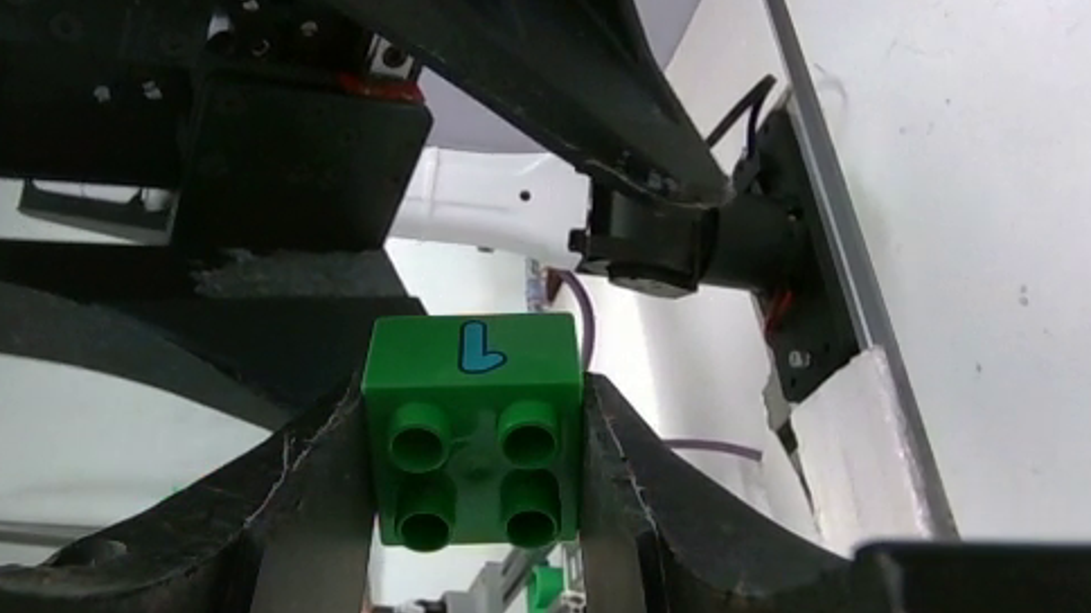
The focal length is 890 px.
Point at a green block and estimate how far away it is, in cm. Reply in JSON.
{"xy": [472, 397], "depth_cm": 12.5}
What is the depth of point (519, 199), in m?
0.51
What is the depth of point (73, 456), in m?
2.42
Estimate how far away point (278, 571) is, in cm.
8.2
